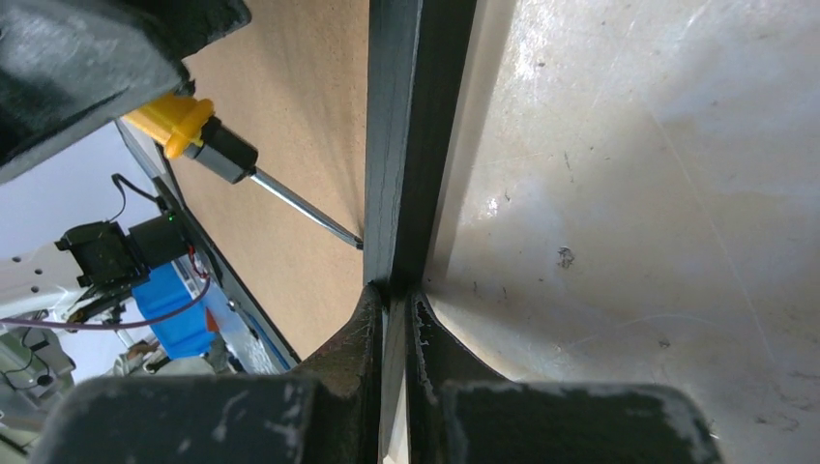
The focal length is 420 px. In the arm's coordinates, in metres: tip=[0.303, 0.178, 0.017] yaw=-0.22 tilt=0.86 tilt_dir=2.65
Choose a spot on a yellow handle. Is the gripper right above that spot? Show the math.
Yellow handle: pixel (172, 118)
Going straight down, the gripper lands at: (412, 284)
Error right in the picture ≈ -0.037 m
Error up in the picture ≈ 0.065 m
Picture right, in the arm's axes = (cos(yaw), sin(yaw)) = (cos(-0.22), sin(-0.22)) = (0.976, -0.218)
Picture up, in the arm's axes = (-sin(yaw), cos(yaw)) = (0.218, 0.976)
Move = error right × picture right + error up × picture up = -0.037 × (0.976, -0.218) + 0.065 × (0.218, 0.976) = (-0.022, 0.072) m
Goal = tip + move = (0.303, 0.178) + (-0.022, 0.072) = (0.281, 0.250) m
Distance to move = √((-0.022)² + 0.072²) = 0.075 m
Lined up (within 0.02 m)? 0.075 ≥ 0.02, so no
